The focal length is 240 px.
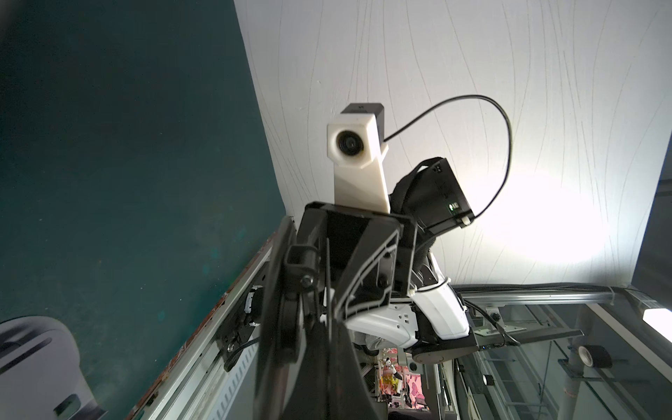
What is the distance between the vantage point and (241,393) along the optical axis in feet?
1.345

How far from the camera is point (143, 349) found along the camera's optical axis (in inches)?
10.33

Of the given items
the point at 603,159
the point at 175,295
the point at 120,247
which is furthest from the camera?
the point at 603,159

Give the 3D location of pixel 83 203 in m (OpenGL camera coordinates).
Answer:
(-0.234, -0.001, -0.222)

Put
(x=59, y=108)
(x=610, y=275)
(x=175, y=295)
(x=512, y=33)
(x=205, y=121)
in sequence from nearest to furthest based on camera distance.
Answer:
(x=59, y=108)
(x=175, y=295)
(x=205, y=121)
(x=512, y=33)
(x=610, y=275)

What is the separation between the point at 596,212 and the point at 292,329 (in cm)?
85.6

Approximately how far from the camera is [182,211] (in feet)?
1.089

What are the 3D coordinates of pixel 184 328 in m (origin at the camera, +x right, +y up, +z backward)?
(-0.198, -0.159, -0.317)

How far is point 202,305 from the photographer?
0.349 m

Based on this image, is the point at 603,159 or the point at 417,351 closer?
the point at 417,351

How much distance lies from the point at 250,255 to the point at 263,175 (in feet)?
0.610

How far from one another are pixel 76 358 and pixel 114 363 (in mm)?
36

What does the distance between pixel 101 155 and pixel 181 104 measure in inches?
5.58

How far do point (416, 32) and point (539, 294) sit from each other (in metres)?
0.740

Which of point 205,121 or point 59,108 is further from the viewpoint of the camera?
point 205,121

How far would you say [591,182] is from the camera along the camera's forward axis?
0.581m

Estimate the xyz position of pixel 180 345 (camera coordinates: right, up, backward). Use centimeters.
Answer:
(-19.8, -17.6, -30.9)

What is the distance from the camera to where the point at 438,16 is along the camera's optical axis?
1.713 feet

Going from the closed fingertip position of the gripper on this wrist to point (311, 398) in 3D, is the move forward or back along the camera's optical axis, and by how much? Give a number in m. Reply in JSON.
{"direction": "back", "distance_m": 0.035}

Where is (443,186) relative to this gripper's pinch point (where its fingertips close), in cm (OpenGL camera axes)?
(11.8, 6.7, -15.4)

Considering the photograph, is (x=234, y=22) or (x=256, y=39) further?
(x=256, y=39)

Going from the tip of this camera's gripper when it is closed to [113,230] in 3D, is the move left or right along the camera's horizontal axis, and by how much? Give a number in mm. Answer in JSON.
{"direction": "left", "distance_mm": 226}

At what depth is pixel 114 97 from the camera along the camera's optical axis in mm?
258

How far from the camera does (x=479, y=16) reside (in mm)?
511

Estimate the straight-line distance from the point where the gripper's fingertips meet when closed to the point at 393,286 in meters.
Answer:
0.114

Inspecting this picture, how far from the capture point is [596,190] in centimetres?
58.4

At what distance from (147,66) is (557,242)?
37.44 inches
